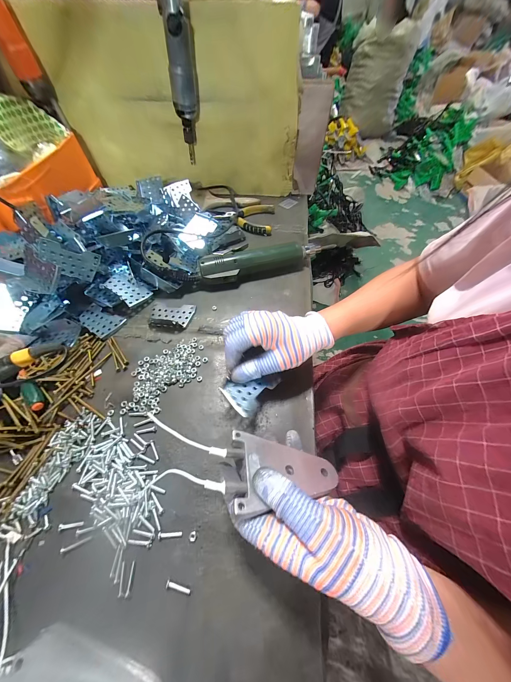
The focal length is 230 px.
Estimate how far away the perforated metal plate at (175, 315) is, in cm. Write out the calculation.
Edges: (150, 313), (193, 317)
Actual size parallel to the image plane ≈ 6.6 cm
Size in the image = √((193 - 150)² + (317 - 313)²) = 43 px
Distance from the camera = focal length × actual size / size in the image = 230 × 6.6 / 43 = 35.3 cm
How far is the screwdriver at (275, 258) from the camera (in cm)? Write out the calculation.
Edges: (198, 269), (336, 246)
Actual size parallel to the image plane ≈ 25.1 cm
Size in the image = √((336 - 198)² + (269 - 246)²) = 140 px
Distance from the camera = focal length × actual size / size in the image = 230 × 25.1 / 140 = 41.2 cm
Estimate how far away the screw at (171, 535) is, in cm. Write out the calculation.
Edges: (157, 536), (182, 534)
Actual size parallel to the image plane ≈ 2.4 cm
Size in the image = √((182 - 157)² + (536 - 534)²) = 25 px
Distance from the camera = focal length × actual size / size in the image = 230 × 2.4 / 25 = 22.1 cm
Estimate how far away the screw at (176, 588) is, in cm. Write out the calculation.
Edges: (166, 584), (190, 592)
Actual size parallel to the image plane ≈ 2.3 cm
Size in the image = √((190 - 166)² + (592 - 584)²) = 25 px
Distance from the camera = focal length × actual size / size in the image = 230 × 2.3 / 25 = 21.2 cm
